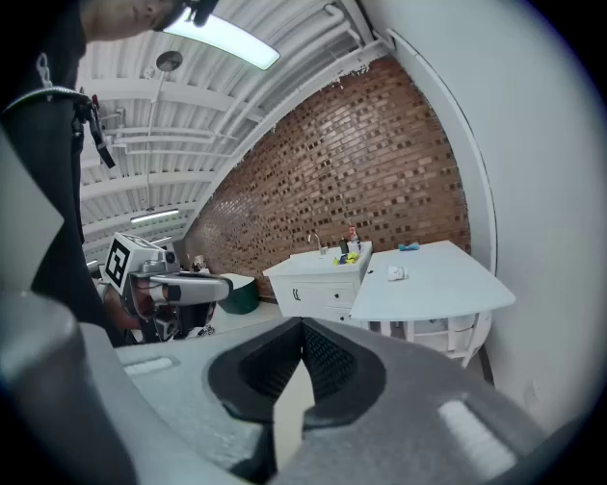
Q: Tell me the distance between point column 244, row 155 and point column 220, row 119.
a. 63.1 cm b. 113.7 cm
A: a
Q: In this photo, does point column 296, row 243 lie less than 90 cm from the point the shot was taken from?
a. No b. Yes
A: a
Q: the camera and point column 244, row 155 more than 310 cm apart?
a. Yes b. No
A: b
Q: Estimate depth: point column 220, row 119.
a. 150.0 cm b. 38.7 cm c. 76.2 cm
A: a
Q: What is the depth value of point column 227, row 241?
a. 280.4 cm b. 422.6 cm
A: a
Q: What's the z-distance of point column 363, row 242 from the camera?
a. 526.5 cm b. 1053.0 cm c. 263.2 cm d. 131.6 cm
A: d
